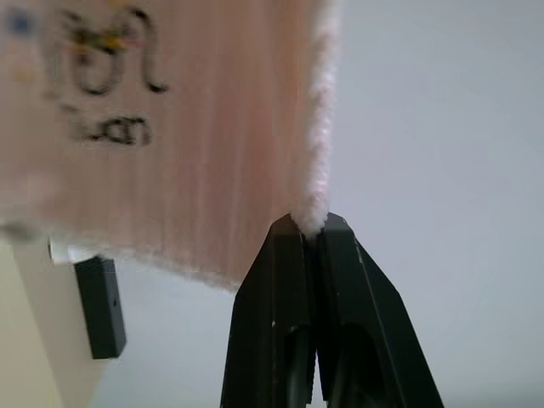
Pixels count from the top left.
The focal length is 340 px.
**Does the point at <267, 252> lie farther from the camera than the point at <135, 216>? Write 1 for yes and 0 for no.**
0

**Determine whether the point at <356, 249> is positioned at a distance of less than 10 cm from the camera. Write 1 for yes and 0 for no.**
1

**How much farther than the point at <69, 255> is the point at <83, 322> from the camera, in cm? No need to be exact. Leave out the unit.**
9

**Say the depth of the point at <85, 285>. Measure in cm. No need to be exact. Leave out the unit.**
48

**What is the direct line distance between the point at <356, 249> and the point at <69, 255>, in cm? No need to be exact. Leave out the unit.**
44

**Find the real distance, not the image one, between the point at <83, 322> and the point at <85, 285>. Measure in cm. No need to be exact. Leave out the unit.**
6

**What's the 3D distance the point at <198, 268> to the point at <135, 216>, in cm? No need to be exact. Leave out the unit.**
3

